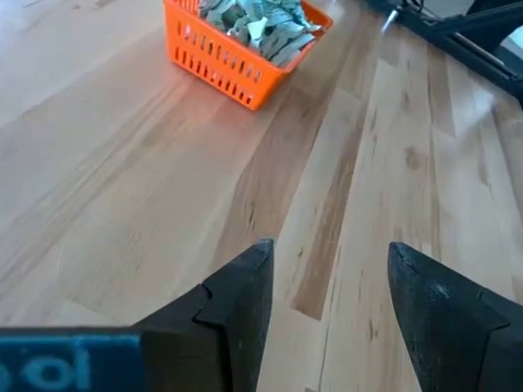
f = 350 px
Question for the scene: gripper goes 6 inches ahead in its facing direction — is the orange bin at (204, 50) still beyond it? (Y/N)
Y

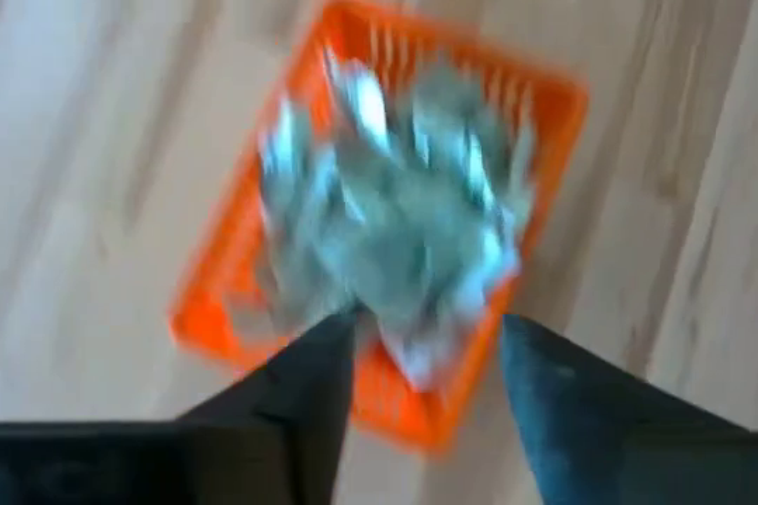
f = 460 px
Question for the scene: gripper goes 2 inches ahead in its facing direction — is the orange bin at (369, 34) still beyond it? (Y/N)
Y

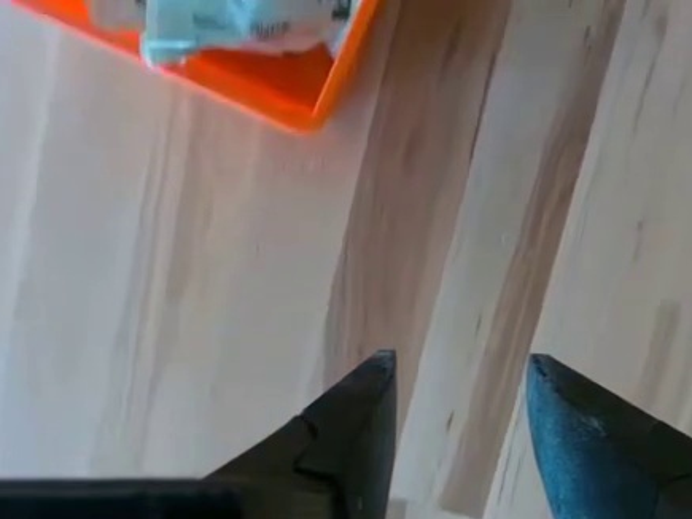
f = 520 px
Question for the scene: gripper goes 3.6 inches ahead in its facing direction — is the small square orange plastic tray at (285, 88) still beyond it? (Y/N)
Y

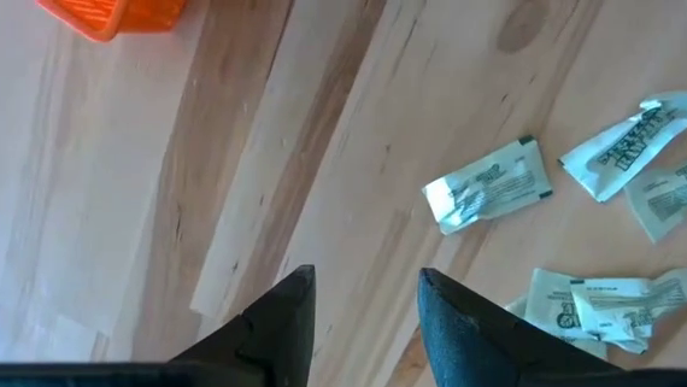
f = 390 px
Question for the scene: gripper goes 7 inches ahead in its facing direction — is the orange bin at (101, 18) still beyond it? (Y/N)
N

